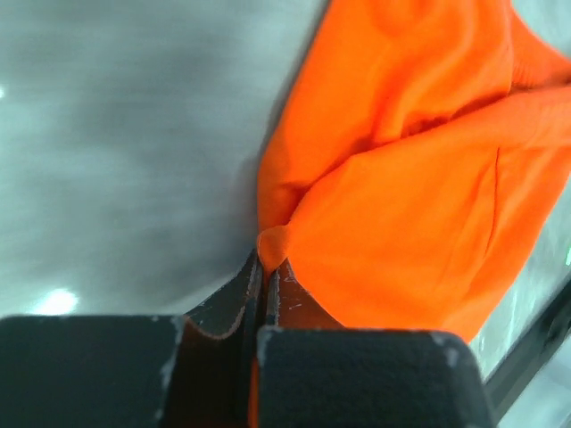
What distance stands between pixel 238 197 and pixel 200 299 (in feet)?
0.149

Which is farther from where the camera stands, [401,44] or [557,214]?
[557,214]

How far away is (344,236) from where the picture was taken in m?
0.161

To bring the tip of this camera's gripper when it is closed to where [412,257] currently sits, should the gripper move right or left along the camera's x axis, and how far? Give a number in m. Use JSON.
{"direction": "right", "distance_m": 0.077}

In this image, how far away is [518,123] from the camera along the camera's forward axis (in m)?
0.189

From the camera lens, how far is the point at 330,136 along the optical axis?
141mm

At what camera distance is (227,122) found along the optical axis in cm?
12.1

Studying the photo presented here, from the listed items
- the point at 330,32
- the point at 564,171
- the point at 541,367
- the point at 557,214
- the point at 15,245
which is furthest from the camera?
the point at 541,367

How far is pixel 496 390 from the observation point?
0.391 meters

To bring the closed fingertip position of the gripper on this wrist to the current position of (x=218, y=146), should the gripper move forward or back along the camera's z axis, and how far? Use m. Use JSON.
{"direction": "back", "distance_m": 0.026}

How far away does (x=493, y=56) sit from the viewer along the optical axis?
0.161 meters

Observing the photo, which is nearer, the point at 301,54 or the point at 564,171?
the point at 301,54

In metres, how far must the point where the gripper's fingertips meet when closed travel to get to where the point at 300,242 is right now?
0.014

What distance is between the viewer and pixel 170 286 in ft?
0.441

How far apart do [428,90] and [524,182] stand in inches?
4.80

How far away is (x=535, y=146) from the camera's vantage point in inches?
8.44

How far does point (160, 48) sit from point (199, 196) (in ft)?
0.161

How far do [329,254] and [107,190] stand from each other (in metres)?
0.095

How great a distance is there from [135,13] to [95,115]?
0.031 metres

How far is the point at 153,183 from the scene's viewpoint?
116 millimetres

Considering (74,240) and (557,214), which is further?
(557,214)

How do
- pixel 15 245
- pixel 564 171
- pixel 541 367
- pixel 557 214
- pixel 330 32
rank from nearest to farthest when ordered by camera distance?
pixel 15 245 → pixel 330 32 → pixel 564 171 → pixel 557 214 → pixel 541 367

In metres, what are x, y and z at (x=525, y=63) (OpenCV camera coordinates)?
(0.129, -0.082, 0.185)

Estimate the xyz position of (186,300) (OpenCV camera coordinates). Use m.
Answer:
(-0.039, 0.034, 0.140)

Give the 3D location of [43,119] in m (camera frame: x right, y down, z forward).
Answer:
(-0.066, -0.027, 0.095)

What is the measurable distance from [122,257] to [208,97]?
6.2 centimetres

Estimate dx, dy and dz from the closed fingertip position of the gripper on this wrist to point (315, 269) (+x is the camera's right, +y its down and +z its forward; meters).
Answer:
(0.020, 0.006, 0.009)
